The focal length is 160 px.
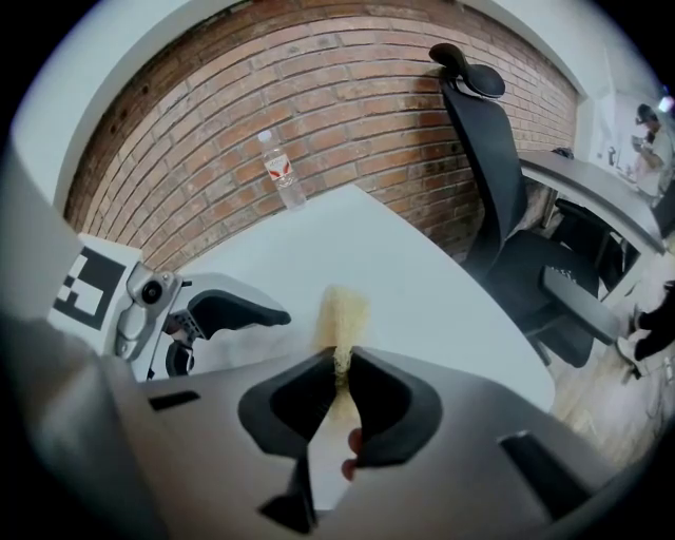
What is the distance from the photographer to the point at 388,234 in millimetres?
235

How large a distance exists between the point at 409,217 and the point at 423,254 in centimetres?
50.6

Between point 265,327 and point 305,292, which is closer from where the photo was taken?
point 265,327

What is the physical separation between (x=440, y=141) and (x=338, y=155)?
0.390 metres

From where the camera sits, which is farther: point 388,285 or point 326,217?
point 326,217

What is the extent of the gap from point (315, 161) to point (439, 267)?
1.493 feet

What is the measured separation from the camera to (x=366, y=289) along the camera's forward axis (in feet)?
0.580

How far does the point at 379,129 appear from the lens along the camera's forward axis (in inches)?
15.36

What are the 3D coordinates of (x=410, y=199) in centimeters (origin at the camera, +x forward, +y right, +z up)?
(56.6, 26.5, 27.3)

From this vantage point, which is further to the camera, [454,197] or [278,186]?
[454,197]

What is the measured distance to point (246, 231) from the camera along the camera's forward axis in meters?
0.477

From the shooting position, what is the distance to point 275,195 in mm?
456

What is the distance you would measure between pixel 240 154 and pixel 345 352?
55.1 cm

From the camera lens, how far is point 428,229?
67.6cm

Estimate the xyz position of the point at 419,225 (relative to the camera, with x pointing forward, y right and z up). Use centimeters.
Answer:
(65.0, 33.6, 19.6)

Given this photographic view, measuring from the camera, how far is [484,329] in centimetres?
10.5

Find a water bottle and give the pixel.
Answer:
(282, 170)

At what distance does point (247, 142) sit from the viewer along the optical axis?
339 mm
